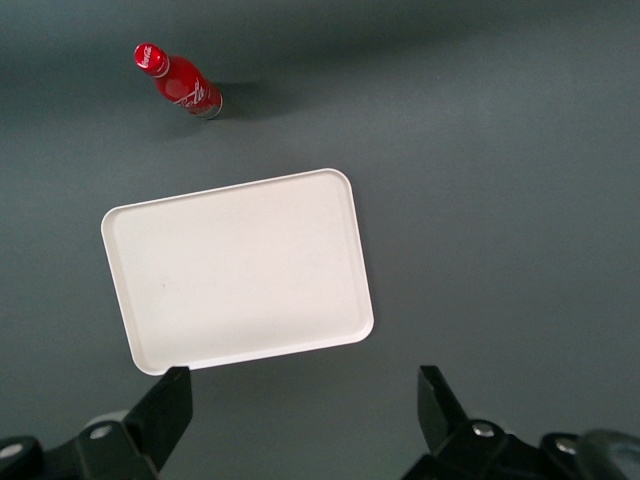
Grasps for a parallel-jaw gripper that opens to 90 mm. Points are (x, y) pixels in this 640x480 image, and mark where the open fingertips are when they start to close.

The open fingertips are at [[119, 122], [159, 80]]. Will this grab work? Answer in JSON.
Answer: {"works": false, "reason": "finger_hits_object"}

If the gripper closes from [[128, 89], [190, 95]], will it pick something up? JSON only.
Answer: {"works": false, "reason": "slips"}

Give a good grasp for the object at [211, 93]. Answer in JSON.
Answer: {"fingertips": [[145, 94], [186, 51]]}

